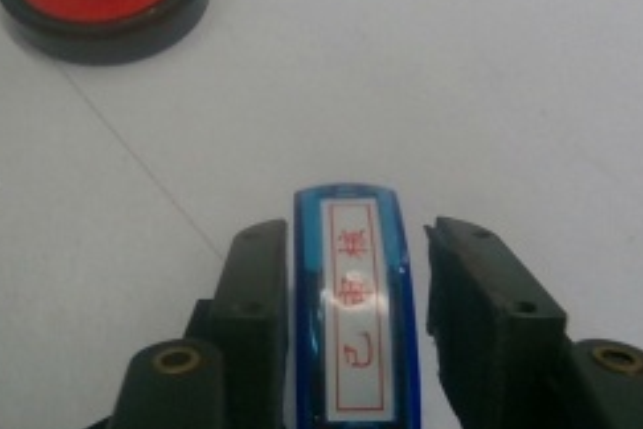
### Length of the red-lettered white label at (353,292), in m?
About 0.032 metres, I think.

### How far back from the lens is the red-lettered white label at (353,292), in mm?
84 millimetres.

